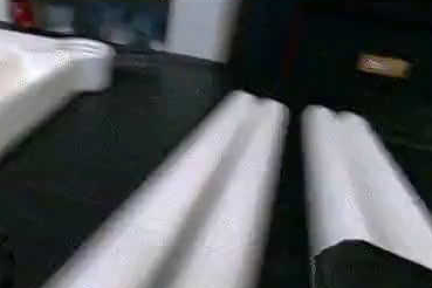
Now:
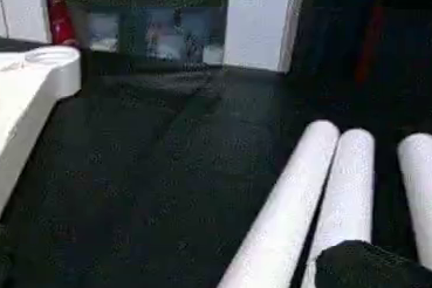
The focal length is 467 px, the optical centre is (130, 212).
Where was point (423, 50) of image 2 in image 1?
[332, 52]
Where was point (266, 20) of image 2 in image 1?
[204, 15]
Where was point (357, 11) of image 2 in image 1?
[280, 14]
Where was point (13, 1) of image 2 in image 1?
out of view
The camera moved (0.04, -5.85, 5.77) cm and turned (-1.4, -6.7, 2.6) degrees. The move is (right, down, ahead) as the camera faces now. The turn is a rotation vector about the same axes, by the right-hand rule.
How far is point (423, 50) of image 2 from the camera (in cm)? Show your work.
Match in image 1: (332, 52)
Lens distortion: small
Without the rotation = (332, 52) rotated by (1.4, 6.7, -2.6) degrees = (394, 18)
Parallax in y = 18 - 50 = -32 px
Pixels from centre = 18 - 212 = -194 px
Depth = (focal length * move down - pixels from centre * move ahead) / parallax = (467 * (-5.85) - (-194) * 5.77) / (-32) = (-2731.95 - (-1119.38)) / (-32) = -1612.57 / (-32) = 50.4 cm
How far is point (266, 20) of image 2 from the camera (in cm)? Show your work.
Match in image 1: (204, 15)
Lens distortion: small
Without the rotation = (204, 15) rotated by (1.4, 6.7, -2.6) degrees = (253, -8)
Parallax in y = -8 - 20 = -28 px
Pixels from centre = -8 - 212 = -220 px
Depth = (focal length * move down - pixels from centre * move ahead) / parallax = (467 * (-5.85) - (-220) * 5.77) / (-28) = (-2731.95 - (-1269.4)) / (-28) = -1462.55 / (-28) = 52.2 cm
